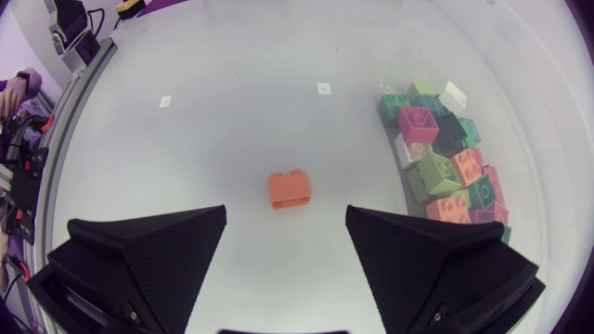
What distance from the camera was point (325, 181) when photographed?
7.43 inches

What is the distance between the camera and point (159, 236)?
0.05 m

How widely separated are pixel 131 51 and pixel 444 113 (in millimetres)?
493

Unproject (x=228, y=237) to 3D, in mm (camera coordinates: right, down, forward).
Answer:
(-51, 69, 167)

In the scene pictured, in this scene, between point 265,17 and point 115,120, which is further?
point 265,17

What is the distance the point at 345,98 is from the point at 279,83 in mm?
79

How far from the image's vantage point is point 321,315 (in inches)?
5.43

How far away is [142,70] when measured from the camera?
266mm

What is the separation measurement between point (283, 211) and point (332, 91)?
147mm

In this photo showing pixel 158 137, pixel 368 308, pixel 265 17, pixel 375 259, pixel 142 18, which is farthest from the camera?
pixel 142 18

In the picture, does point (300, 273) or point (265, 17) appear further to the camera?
point (265, 17)

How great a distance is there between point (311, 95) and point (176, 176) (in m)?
0.17

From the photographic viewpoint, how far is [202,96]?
0.763 ft

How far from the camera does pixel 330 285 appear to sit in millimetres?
150

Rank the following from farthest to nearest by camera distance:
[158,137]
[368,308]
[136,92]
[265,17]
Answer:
[265,17], [136,92], [158,137], [368,308]

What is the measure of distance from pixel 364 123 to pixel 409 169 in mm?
72

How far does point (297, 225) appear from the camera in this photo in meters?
0.17

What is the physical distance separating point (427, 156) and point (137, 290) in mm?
178

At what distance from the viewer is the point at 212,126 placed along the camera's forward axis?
0.701ft

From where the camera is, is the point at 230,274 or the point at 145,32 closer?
the point at 230,274

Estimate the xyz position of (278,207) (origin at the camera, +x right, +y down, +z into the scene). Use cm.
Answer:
(-0.8, 4.2, 17.2)

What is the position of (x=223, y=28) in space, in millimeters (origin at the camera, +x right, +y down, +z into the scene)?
(-112, -219, 301)

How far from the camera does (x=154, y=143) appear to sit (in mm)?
206
